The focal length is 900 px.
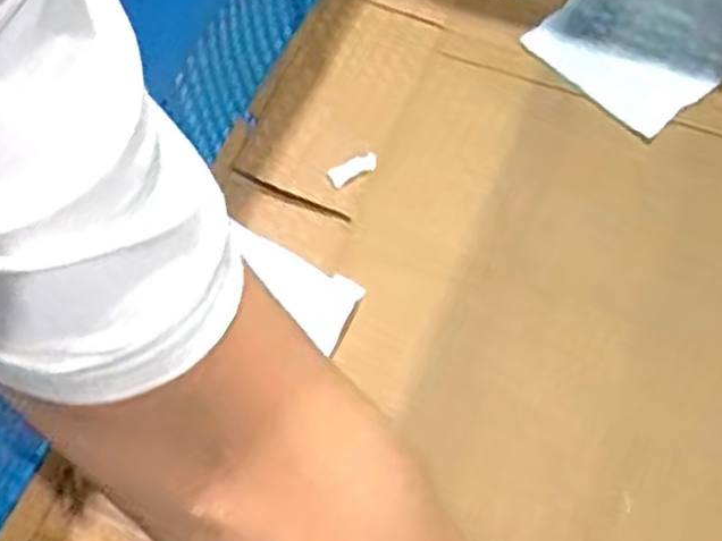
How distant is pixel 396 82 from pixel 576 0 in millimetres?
161

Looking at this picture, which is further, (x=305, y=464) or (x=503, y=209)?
(x=503, y=209)

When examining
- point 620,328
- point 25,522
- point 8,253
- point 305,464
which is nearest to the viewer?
point 8,253

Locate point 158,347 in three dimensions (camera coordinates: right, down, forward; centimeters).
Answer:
(-4.8, 1.8, 21.7)

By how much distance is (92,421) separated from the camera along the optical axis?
0.235 metres

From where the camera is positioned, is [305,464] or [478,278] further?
[478,278]

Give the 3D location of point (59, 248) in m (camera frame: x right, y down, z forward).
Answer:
(-0.063, -0.005, 0.188)

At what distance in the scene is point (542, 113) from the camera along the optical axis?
670 mm

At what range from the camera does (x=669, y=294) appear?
61.9 cm

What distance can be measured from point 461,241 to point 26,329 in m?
0.472

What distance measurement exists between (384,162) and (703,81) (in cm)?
24.5

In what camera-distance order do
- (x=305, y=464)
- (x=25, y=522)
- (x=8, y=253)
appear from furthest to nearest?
(x=25, y=522)
(x=305, y=464)
(x=8, y=253)

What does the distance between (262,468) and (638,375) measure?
39.9 cm

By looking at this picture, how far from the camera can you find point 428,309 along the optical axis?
620 mm

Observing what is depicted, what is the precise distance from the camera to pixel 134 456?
0.247 metres

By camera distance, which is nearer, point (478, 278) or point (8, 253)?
point (8, 253)

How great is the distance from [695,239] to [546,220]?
10.2cm

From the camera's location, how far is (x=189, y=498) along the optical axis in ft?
0.847

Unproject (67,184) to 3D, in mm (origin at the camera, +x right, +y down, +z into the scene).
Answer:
(-60, -18, 183)

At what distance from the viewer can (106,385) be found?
0.705 feet

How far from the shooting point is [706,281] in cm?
61.8

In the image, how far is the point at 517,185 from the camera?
65.7cm

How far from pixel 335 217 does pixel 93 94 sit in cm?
45.4
